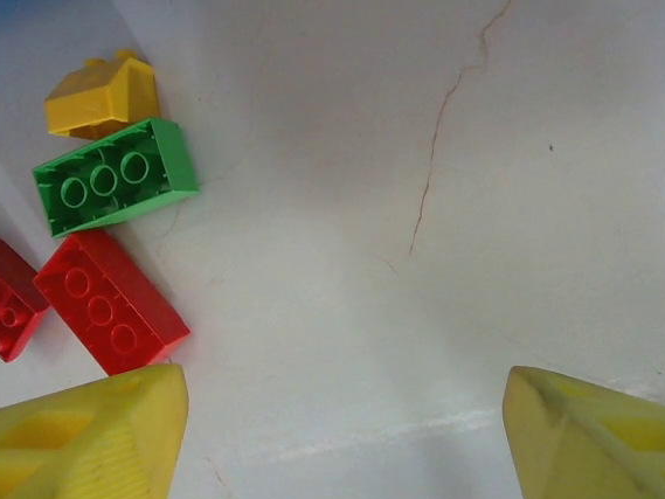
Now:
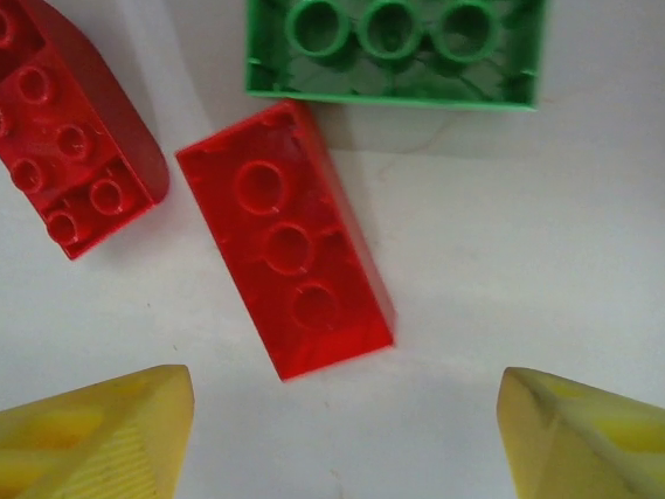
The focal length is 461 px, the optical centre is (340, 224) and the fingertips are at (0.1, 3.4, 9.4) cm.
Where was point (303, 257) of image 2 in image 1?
[109, 313]
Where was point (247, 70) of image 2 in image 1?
[50, 226]
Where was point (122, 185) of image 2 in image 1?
[16, 308]
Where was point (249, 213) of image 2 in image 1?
[76, 298]
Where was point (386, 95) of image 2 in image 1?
[118, 211]
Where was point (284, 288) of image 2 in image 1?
[107, 334]
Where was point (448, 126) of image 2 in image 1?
[179, 213]
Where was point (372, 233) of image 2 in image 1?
[166, 287]
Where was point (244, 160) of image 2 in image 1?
[66, 271]
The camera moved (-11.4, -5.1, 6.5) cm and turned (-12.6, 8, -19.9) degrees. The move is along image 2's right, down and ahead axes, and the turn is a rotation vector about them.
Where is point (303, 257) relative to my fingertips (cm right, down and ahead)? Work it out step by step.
In image 1: (109, 313)
Lens distortion: small
Without the rotation = (109, 313) rotated by (12.6, -8, 19.9) degrees = (22, 113)
Disparity in x = 22 − 303 = -281 px
Pixels from centre = 22 − 340 = -318 px
Depth = (focal length × move right − pixels from centre × move ahead) / disparity = (461 × (-11.4) − (-318) × 6.5) / (-281) = (-5255.4 − (-2067)) / (-281) = -3188.4 / (-281) = 11.3 cm
Right of the camera = (x − centre x) × depth / focal length = (303 − 340) × 11.3 / 461 = -0.9 cm
Down from the camera = (y − centre y) × depth / focal length = (257 − 224) × 11.3 / 461 = 0.8 cm
From the fingertips = (right, down, depth) − fingertips = (-0.9, 0.8, 11.3) − (0.1, 3.4, 9.4) = (-1.0, -2.6, 1.9) cm
Would closing now pinch that exact spot? no
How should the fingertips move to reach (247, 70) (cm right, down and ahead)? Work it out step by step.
In image 1: (50, 226)
Lens distortion: small
Without the rotation = (50, 226) rotated by (12.6, -8, 19.9) degrees = (-28, -10)
Disparity in x = -28 − 247 = -275 px
Pixels from centre = -28 − 340 = -368 px
Depth = (focal length × move right − pixels from centre × move ahead) / disparity = (461 × (-11.4) − (-368) × 6.5) / (-275) = (-5255.4 − (-2392)) / (-275) = -2863.4 / (-275) = 10.4 cm
Right of the camera = (x − centre x) × depth / focal length = (247 − 340) × 10.4 / 461 = -2.1 cm
Down from the camera = (y − centre y) × depth / focal length = (70 − 224) × 10.4 / 461 = -3.5 cm
From the fingertips = (right, down, depth) − fingertips = (-2.1, -3.5, 10.4) − (0.1, 3.4, 9.4) = (-2.2, -6.9, 1.0) cm
Would closing now pinch that exact spot? no
